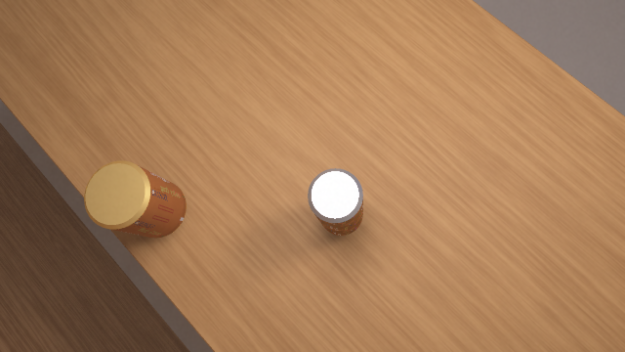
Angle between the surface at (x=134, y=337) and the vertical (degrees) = 0
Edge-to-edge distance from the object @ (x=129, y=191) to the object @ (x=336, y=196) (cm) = 17.0
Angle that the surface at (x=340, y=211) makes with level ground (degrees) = 1
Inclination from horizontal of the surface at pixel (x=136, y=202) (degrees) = 1
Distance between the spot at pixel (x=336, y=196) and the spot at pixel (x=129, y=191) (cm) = 22.1
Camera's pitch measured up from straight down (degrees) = 14
